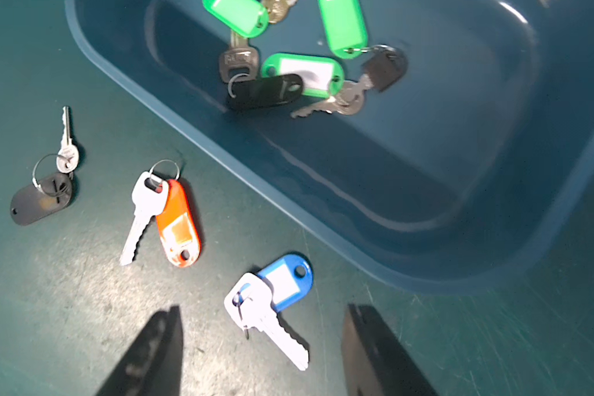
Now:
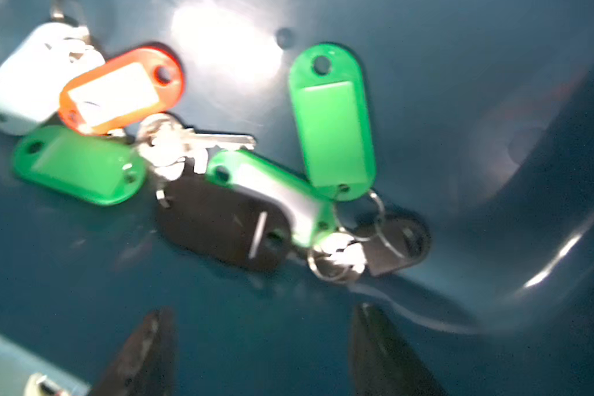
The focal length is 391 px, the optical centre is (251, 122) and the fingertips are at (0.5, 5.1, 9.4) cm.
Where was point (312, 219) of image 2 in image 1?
[328, 76]
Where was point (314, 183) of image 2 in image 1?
[332, 49]
